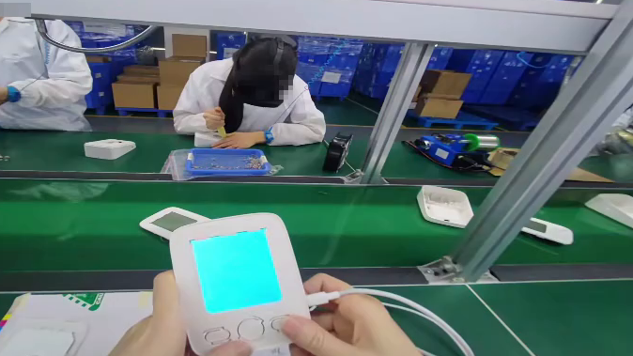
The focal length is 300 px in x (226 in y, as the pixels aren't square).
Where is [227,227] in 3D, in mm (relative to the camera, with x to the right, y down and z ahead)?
(-71, 52, 237)

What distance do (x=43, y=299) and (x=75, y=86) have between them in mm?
806

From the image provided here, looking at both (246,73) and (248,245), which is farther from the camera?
(246,73)

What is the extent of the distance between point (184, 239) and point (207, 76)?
0.893 meters

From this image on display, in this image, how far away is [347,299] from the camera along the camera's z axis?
258 millimetres

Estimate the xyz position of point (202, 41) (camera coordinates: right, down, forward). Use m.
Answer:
(-1.405, -2.266, 3.306)

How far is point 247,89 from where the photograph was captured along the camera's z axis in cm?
78.8

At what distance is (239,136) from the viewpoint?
92.9 cm

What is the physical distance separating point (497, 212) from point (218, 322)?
1.390ft

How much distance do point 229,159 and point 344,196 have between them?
0.360 metres

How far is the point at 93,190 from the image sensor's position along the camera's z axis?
1.170 meters

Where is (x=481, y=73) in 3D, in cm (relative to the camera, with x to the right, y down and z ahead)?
(278.7, -244.7, 574.0)

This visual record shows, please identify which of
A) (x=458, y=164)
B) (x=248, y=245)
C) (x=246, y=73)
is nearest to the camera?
(x=248, y=245)

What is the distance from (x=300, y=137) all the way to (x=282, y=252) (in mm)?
823

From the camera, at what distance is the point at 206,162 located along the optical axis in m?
0.776

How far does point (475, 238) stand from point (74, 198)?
1451 millimetres

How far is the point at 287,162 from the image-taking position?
110.6 cm

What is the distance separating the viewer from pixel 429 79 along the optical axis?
4.787 m

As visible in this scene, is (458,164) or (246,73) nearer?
(246,73)

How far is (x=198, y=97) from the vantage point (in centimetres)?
92.7

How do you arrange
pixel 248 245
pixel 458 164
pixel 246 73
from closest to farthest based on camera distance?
pixel 248 245 → pixel 246 73 → pixel 458 164

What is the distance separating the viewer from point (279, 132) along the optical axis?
98.4 centimetres
